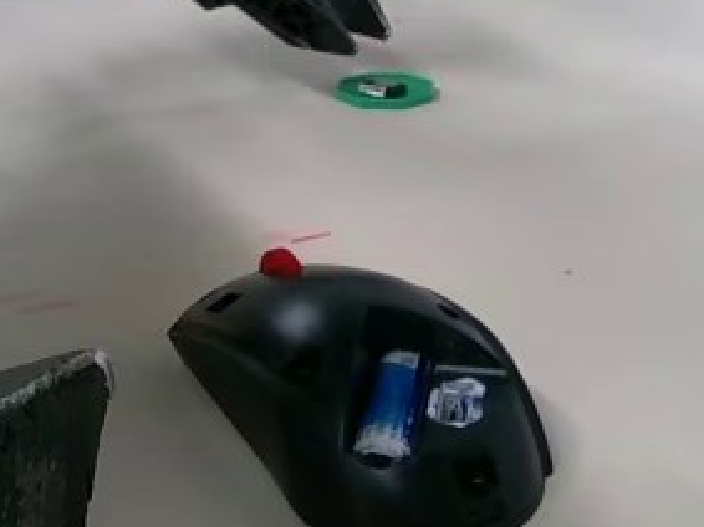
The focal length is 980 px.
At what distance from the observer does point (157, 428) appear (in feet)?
0.78

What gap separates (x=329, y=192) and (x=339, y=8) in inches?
6.53

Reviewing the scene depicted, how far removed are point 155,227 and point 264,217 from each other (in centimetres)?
3.9

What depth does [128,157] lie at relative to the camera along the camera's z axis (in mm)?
404

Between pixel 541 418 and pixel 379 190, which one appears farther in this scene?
pixel 379 190

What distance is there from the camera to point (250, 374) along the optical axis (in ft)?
0.73

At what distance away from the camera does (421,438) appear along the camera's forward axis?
0.20 metres

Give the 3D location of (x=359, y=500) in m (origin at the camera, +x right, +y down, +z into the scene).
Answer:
(0.001, 0.047, 0.190)

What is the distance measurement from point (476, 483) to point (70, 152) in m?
0.28

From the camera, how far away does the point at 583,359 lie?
0.26 metres

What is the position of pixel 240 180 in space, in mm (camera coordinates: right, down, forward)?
(-45, -33, 380)

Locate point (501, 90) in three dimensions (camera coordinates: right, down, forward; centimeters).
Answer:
(7.0, -8.4, 47.4)

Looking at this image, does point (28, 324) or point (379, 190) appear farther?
point (379, 190)

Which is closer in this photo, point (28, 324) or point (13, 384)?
point (13, 384)

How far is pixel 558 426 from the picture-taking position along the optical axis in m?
0.23

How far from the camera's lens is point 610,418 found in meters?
0.23

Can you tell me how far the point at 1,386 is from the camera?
7.9cm

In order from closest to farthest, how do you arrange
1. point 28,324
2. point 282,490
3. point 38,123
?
point 282,490 → point 28,324 → point 38,123

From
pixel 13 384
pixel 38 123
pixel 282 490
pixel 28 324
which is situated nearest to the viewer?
pixel 13 384

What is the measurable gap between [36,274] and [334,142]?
0.486 ft

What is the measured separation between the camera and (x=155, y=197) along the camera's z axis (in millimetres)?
367

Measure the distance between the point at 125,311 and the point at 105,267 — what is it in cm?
3.3
